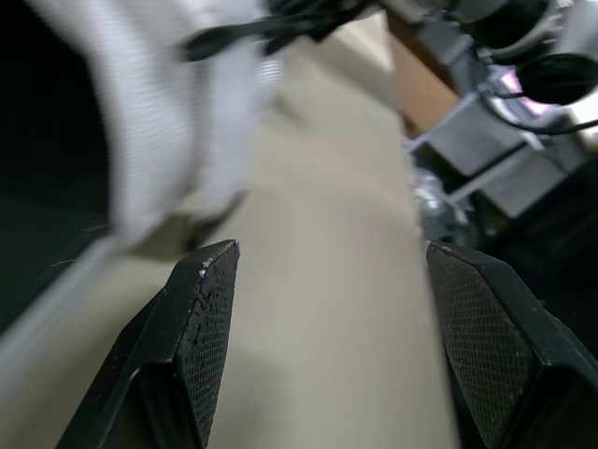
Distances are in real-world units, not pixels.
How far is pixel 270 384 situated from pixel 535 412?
0.07 meters

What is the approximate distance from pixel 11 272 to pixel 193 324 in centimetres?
4.8

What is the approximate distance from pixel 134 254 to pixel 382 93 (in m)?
0.26

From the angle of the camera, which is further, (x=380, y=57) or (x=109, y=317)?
(x=380, y=57)

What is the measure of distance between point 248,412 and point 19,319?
0.191 feet

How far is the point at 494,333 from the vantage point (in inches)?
2.66

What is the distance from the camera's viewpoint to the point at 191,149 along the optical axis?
0.10 m

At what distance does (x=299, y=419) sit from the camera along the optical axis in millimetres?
108

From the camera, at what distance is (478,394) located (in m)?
0.07

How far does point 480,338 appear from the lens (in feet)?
0.24

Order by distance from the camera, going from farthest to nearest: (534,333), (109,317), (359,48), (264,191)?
(359,48), (264,191), (109,317), (534,333)

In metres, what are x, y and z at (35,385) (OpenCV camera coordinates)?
(-0.054, 0.033, 0.074)

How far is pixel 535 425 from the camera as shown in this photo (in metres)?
0.06

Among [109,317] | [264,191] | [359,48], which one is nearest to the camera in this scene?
[109,317]

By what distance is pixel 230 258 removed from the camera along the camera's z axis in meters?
0.10

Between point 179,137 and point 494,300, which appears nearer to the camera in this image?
point 494,300

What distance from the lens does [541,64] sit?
0.29m

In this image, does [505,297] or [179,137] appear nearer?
[505,297]

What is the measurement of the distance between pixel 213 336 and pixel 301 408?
5.0cm

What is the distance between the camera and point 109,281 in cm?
9.2

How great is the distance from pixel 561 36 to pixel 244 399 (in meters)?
0.34

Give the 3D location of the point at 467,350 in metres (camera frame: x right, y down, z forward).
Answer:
(0.036, 0.026, 0.078)

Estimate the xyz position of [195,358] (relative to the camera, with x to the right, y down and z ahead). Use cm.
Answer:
(-1.9, 2.4, 6.6)
